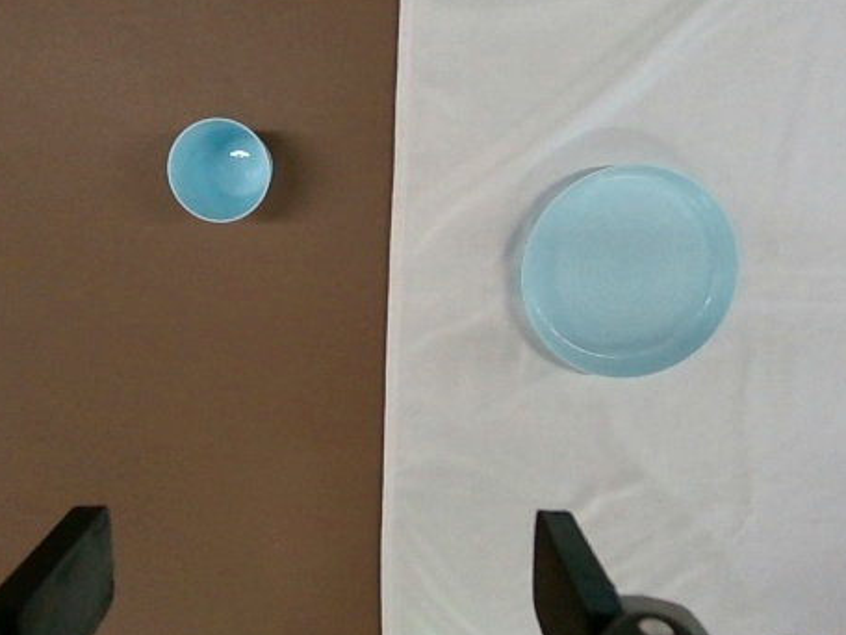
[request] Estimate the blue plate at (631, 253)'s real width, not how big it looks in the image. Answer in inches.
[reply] 7.3
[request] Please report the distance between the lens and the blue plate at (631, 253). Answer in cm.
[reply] 61.8
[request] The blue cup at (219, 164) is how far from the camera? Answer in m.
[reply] 0.596
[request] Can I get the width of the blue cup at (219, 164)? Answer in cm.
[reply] 8.5
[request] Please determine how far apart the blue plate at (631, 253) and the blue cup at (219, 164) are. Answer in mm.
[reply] 358
